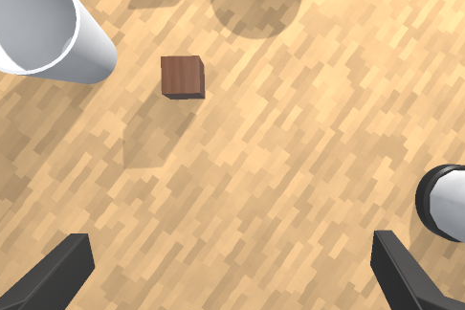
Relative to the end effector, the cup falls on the left.
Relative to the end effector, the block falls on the left.
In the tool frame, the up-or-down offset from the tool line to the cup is 3 inches up.
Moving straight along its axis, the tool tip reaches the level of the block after 9 inches.
